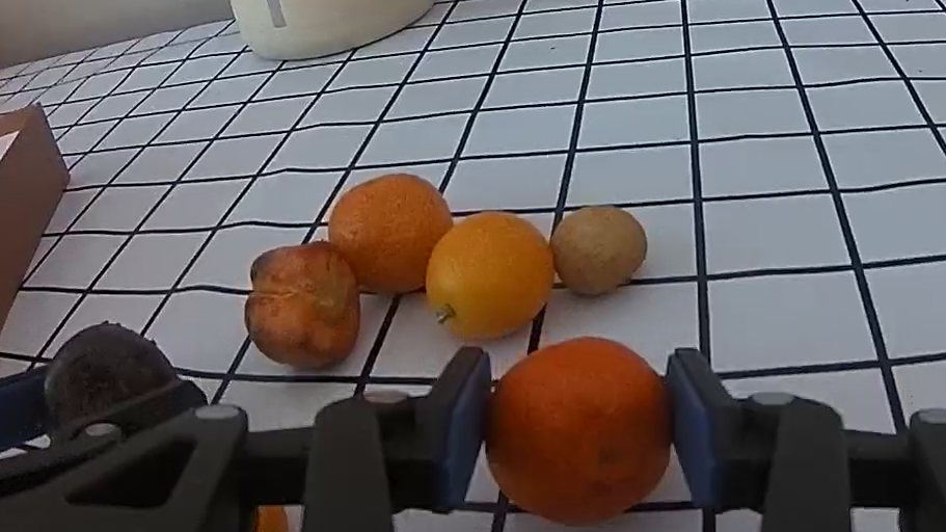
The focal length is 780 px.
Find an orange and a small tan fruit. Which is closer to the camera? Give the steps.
Orange: pixel (584, 417), depth ~ 11.8 cm
Small tan fruit: pixel (600, 247), depth ~ 21.7 cm
Depths: 11.8 < 21.7
Answer: orange
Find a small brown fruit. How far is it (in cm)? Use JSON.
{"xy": [306, 303], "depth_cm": 20.2}
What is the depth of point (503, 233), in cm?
20.9
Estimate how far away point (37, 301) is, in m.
0.260
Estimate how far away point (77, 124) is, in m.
0.418
